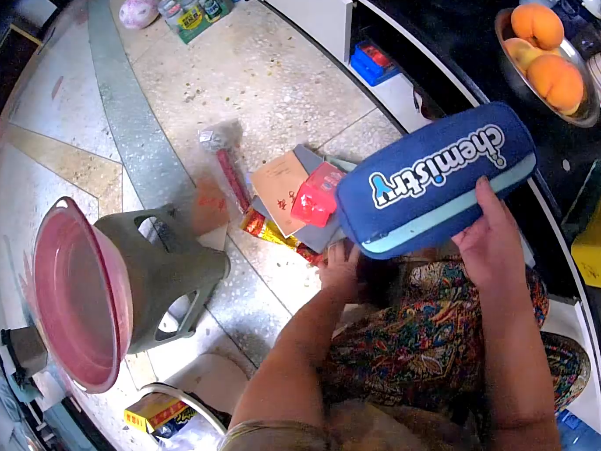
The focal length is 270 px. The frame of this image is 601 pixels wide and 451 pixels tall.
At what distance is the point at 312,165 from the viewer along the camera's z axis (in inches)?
25.80

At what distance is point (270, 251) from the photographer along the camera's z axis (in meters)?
0.714

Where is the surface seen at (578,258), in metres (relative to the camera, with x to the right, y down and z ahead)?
(0.412, 0.040, 0.238)

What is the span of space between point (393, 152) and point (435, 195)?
0.061 m

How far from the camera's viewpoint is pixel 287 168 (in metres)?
0.660

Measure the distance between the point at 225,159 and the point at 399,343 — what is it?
0.618m

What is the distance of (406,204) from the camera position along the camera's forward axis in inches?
9.56

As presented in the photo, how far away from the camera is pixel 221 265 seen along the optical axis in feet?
2.377

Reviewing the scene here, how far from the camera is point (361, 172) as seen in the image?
10.33 inches

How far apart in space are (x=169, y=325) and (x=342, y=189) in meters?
0.755

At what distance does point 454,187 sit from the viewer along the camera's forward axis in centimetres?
22.7

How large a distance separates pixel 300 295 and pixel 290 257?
4.11 inches

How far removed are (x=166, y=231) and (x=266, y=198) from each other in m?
0.352

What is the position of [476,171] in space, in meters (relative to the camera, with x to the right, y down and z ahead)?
(0.166, -0.057, 0.217)

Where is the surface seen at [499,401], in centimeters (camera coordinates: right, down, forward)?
(21.3, 19.7, 19.0)

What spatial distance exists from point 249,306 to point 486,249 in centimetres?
63.4

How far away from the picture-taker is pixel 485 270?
0.216 m

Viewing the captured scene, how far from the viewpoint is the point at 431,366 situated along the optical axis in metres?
0.248
